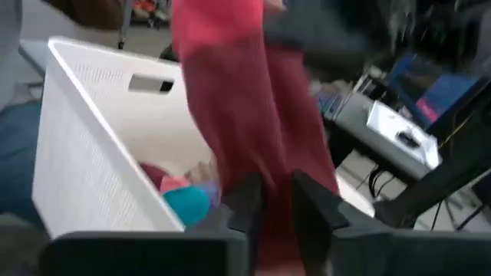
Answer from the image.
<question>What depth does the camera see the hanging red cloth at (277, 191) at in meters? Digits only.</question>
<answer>0.098</answer>
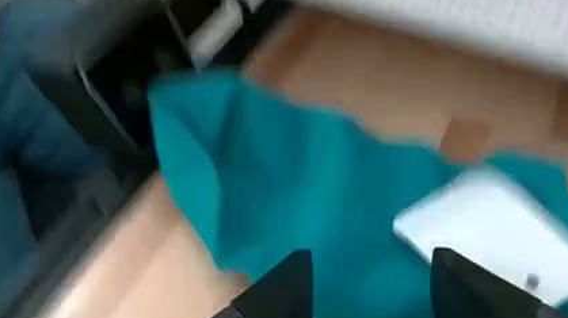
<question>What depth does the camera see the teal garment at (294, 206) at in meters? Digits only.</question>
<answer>0.139</answer>
